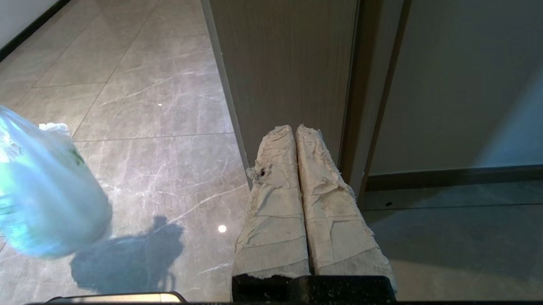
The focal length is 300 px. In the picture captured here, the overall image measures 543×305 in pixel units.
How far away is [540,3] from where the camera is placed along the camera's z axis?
531 mm

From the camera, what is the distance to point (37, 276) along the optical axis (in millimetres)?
831

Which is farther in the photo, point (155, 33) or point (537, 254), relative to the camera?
point (155, 33)

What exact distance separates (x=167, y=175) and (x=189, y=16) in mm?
1262

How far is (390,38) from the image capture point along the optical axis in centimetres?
41.9

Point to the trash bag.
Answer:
[33,197]

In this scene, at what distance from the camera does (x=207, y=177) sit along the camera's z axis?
1.021 meters

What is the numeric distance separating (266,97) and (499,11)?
0.459 m

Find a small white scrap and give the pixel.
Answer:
(52, 125)

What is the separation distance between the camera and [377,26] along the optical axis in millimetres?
383

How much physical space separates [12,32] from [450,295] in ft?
8.299

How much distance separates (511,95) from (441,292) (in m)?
0.510

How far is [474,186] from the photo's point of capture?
0.930 meters

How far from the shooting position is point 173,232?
88.8 centimetres

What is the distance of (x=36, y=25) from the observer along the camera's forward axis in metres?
1.926

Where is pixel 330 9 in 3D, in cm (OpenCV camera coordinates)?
(7.3, -17.8, 36.5)

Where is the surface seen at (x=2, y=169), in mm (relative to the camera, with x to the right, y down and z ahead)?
(-465, 30, 498)

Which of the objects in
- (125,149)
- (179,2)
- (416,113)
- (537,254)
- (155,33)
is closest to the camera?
(416,113)

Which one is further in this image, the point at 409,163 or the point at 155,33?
the point at 155,33
